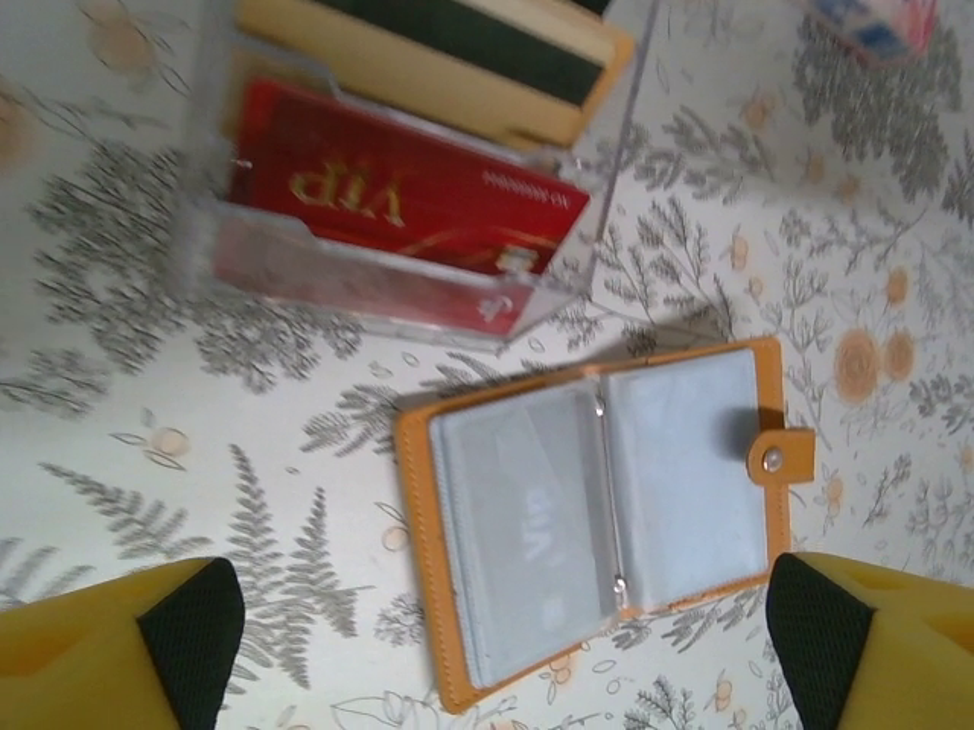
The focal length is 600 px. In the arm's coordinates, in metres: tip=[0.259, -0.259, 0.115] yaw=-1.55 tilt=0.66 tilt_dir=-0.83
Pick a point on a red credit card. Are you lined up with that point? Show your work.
Red credit card: pixel (370, 181)
Going straight down, the gripper lands at: (335, 471)
Gap right in the image ≈ 0.000 m
Gap up in the image ≈ 0.078 m
Image right, in the arm's axes = (cos(yaw), sin(yaw)) = (cos(-1.55), sin(-1.55)) = (0.021, -1.000)
Image up, in the arm's axes = (-sin(yaw), cos(yaw)) = (1.000, 0.021)
Move = gap right × image right + gap up × image up = 0.000 × (0.021, -1.000) + 0.078 × (1.000, 0.021) = (0.078, 0.002) m
New position = tip + move = (0.259, -0.259) + (0.078, 0.002) = (0.337, -0.257) m
Distance to move = √(0.078² + 0.002²) = 0.078 m
Lined up (within 0.02 m)? 0.078 ≥ 0.02, so no
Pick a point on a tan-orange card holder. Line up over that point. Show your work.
Tan-orange card holder: pixel (583, 498)
Going straight down, the gripper lands at: (335, 471)
Gap right in the image ≈ 0.086 m
Gap up in the image ≈ -0.018 m
Image right, in the arm's axes = (cos(yaw), sin(yaw)) = (cos(-1.55), sin(-1.55)) = (0.021, -1.000)
Image up, in the arm's axes = (-sin(yaw), cos(yaw)) = (1.000, 0.021)
Move = gap right × image right + gap up × image up = 0.086 × (0.021, -1.000) + (-0.018) × (1.000, 0.021) = (-0.016, -0.086) m
New position = tip + move = (0.259, -0.259) + (-0.016, -0.086) = (0.243, -0.345) m
Distance to move = √((-0.016)² + (-0.086)²) = 0.087 m
Lined up before the move (within 0.02 m)? 0.087 ≥ 0.02, so no
